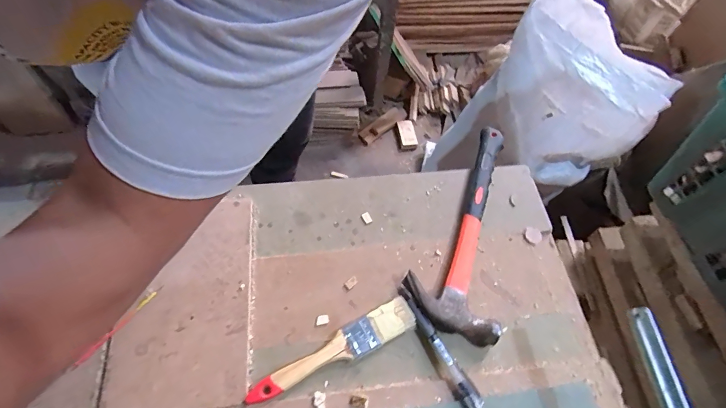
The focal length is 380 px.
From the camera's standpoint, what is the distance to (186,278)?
15.58 inches

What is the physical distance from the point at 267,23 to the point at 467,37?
172.3 cm

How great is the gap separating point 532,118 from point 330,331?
2.385ft

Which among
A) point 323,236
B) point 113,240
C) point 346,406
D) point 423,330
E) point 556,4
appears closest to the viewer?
point 113,240

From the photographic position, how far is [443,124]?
163.3 cm

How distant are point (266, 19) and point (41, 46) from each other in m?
0.193

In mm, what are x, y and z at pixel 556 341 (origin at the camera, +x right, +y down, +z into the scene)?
(196, 140, 390)

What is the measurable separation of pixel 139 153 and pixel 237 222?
0.242 m

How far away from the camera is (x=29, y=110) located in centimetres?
133.9

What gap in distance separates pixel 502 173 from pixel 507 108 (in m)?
0.539

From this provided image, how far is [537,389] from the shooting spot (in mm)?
362

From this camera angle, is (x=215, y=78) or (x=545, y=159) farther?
(x=545, y=159)

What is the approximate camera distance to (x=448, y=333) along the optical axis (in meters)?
0.395

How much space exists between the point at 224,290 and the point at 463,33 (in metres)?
1.668

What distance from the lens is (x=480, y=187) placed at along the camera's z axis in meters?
0.461

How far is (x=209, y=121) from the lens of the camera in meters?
0.192

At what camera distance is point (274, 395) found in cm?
34.1

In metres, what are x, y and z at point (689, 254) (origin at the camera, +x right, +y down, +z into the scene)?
(0.518, 0.081, 0.610)

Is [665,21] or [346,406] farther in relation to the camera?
[665,21]

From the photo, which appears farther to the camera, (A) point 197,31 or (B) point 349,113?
(B) point 349,113

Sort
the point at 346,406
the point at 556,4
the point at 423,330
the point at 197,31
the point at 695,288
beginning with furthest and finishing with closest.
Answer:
the point at 556,4, the point at 695,288, the point at 423,330, the point at 346,406, the point at 197,31

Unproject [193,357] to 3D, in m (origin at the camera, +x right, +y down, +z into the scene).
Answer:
(-0.157, 0.142, 0.355)

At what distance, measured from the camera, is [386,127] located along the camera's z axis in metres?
1.571
